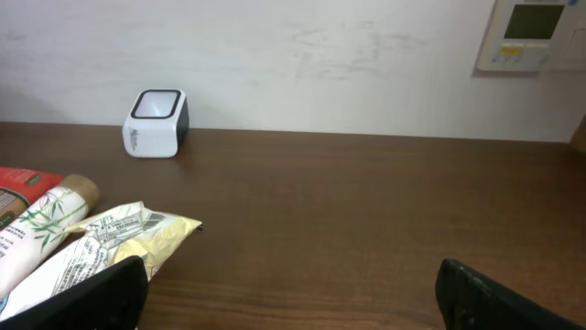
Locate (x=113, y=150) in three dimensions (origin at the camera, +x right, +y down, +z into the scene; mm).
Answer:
(-324, -24, 543)

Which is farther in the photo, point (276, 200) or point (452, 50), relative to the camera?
point (452, 50)

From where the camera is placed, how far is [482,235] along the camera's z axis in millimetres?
367

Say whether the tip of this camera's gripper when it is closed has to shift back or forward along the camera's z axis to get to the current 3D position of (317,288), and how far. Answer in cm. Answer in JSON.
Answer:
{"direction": "forward", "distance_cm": 19.9}

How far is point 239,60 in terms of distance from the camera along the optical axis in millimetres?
552

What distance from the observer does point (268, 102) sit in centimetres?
59.1

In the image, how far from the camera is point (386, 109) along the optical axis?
1.897 ft

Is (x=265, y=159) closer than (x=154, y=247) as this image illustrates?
No

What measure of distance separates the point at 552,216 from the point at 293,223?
35.4 cm

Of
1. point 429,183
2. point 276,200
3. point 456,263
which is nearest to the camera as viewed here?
point 456,263

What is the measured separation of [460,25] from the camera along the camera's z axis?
1.597 ft

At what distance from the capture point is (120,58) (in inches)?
22.32

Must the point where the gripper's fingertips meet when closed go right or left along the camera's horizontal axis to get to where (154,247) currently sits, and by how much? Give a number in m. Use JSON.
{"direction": "left", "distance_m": 0.119}

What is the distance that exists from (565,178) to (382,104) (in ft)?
1.064

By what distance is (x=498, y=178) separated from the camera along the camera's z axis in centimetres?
48.6

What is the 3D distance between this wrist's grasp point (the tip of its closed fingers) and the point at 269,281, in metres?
0.222

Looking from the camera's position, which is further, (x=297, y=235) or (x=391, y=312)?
(x=297, y=235)

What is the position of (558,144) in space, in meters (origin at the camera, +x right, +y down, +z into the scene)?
(0.550, -0.040, 0.604)

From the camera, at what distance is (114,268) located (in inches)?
3.19

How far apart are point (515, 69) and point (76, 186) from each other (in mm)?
696

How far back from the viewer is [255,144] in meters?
0.579

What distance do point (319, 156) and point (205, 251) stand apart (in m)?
0.279

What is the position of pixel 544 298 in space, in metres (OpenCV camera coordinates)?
(0.250, 0.132, 0.290)

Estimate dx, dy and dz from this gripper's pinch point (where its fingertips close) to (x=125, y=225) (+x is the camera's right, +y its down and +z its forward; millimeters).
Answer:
(-153, 22, 180)

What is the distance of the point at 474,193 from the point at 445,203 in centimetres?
6.2

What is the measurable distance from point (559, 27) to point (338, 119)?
0.377 metres

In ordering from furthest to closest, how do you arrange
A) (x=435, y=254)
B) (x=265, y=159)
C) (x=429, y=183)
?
(x=265, y=159)
(x=429, y=183)
(x=435, y=254)
